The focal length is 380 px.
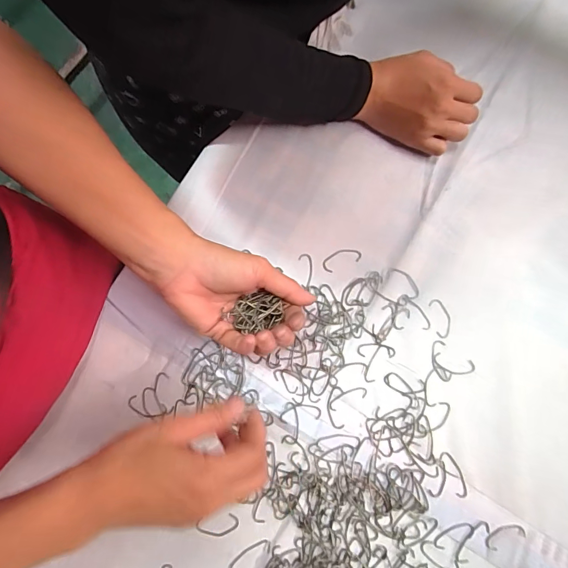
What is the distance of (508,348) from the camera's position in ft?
1.208

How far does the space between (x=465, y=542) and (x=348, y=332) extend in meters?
0.209

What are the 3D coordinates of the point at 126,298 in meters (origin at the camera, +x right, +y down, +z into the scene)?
(-0.157, 0.014, 0.378)

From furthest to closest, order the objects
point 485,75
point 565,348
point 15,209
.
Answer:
point 485,75 > point 565,348 > point 15,209

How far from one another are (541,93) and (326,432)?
1.397 feet

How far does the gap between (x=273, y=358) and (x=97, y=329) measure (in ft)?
0.567

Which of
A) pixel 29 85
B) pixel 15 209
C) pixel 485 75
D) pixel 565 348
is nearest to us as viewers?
pixel 29 85

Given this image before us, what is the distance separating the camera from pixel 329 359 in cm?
36.2

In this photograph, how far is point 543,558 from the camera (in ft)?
1.096

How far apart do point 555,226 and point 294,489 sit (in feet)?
1.196

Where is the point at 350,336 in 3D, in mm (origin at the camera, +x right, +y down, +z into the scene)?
(65, 51, 366)

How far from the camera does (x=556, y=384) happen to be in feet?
1.198

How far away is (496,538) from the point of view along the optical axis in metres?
0.337

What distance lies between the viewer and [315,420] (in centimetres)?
35.4

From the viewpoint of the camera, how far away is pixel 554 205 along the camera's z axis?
38.8 cm

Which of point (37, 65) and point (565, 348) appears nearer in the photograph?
point (37, 65)

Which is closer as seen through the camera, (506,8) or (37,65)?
(37,65)

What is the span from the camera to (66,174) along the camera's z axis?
26.1 cm

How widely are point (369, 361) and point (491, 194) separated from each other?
8.44 inches

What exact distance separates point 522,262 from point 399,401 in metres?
0.187

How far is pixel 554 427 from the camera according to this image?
1.180 feet

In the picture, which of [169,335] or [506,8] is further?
[506,8]

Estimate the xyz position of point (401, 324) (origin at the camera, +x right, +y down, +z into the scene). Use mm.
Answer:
(114, 40, 369)
